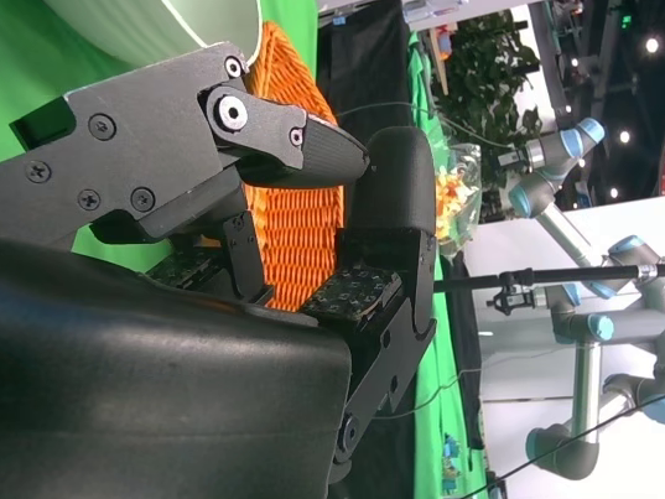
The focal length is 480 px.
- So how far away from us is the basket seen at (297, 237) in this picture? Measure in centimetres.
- The camera is separated from the basket seen at (297, 237) by 53.1 centimetres.
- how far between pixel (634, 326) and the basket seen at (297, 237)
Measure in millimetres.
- Measured in 3D, the distance from pixel (634, 326) to the basket seen at (297, 237) is 1448 millimetres.
